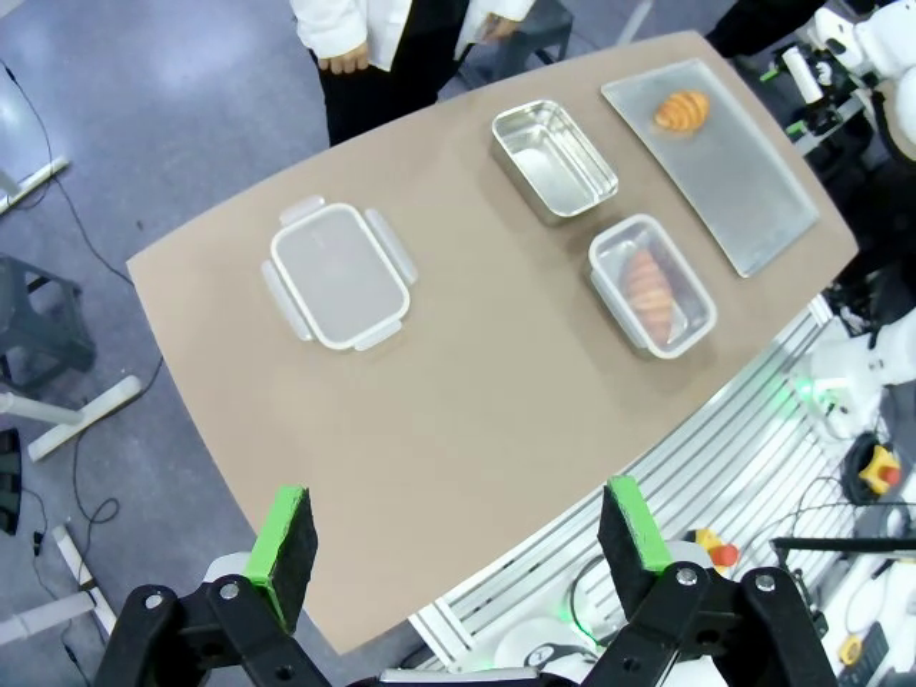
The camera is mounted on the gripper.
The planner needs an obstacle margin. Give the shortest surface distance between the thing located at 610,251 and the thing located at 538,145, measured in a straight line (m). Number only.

0.042

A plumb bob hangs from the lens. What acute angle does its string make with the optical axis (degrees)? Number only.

17

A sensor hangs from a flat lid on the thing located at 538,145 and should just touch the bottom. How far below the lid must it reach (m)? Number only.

0.052

